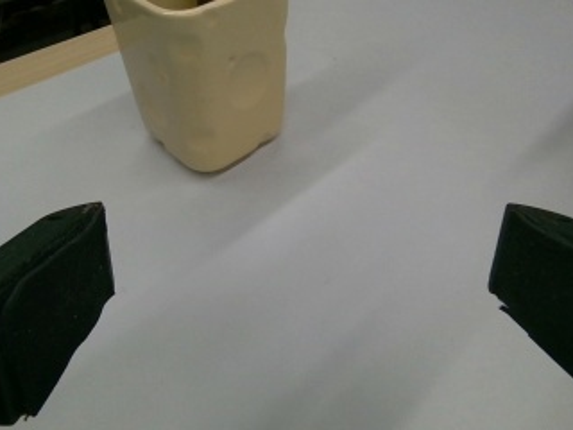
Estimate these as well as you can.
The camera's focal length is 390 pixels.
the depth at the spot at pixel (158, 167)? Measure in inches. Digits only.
10.5

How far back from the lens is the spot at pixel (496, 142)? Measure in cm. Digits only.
29.1

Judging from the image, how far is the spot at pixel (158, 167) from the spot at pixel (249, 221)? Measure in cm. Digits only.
8.0

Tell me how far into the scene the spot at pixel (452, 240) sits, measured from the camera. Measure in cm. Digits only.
23.4

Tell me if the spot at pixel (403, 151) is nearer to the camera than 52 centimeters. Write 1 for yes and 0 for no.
1

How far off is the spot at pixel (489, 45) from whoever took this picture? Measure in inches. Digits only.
14.9

